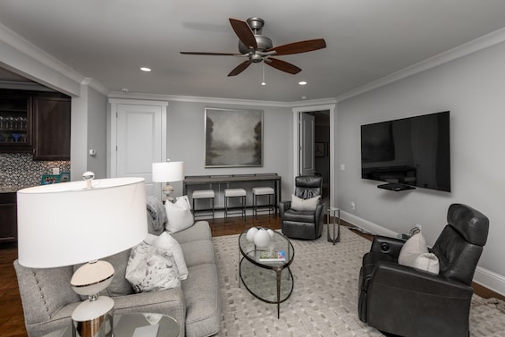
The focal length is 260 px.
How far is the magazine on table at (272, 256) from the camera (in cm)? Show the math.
Edge pixels: (259, 255), (286, 255)
Actual size ≈ 24.8 cm
Size in the image = 286 - 259 = 27 px
Distance = focal length · actual size / size in the image = 260 · 24.8 / 27 = 238.8 cm
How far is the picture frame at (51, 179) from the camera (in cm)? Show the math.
Edge pixels: (41, 179), (59, 179)
Actual size ≈ 30.7 cm
Size in the image = 59 - 41 = 18 px
Distance = focal length · actual size / size in the image = 260 · 30.7 / 18 = 443.4 cm
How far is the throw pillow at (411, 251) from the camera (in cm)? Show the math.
Edge pixels: (398, 263), (425, 239)
Actual size ≈ 29.1 cm
Size in the image = √((425 - 398)² + (263 - 239)²) = 36 px
Distance = focal length · actual size / size in the image = 260 · 29.1 / 36 = 210.2 cm
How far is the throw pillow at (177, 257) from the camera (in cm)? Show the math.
Edge pixels: (156, 236), (187, 278)
Actual size ≈ 38.3 cm
Size in the image = √((187 - 156)² + (278 - 236)²) = 52 px
Distance = focal length · actual size / size in the image = 260 · 38.3 / 52 = 191.5 cm
